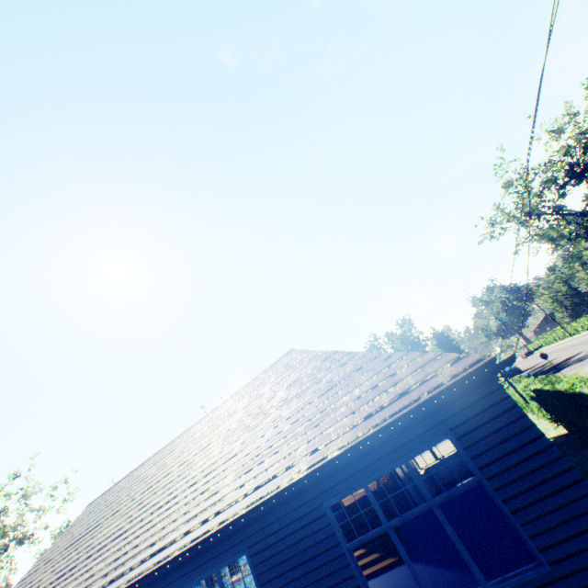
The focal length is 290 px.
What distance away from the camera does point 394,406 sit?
5652mm

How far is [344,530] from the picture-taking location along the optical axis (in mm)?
11617

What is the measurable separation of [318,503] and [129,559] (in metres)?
6.46

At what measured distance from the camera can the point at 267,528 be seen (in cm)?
627

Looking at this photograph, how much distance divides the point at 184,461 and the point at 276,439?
18.6 ft

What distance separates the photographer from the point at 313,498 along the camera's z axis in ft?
19.6

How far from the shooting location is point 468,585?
6.41 metres

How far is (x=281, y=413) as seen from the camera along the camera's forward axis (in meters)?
8.68

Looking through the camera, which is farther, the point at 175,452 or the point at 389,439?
the point at 175,452

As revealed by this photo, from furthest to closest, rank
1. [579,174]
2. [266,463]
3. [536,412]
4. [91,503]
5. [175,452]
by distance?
[579,174] > [91,503] > [536,412] > [175,452] > [266,463]

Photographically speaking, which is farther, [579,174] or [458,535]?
[579,174]

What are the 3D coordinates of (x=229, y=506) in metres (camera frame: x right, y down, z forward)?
(-1.51, 4.97, 6.88)

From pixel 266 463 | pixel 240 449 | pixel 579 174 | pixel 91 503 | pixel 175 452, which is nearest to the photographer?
pixel 266 463

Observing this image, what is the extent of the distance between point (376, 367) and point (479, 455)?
2646mm

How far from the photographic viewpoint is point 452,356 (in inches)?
222

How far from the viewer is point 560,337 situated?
53.1 meters

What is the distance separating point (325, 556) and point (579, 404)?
723 centimetres

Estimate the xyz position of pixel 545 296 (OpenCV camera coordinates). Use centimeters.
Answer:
(6565, 60, 7681)

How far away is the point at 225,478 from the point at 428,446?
5.58m

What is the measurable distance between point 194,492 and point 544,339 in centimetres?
7754

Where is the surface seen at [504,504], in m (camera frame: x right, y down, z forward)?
(3.31, 3.31, 4.62)

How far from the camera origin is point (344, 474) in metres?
5.82

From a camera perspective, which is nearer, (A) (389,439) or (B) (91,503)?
(A) (389,439)
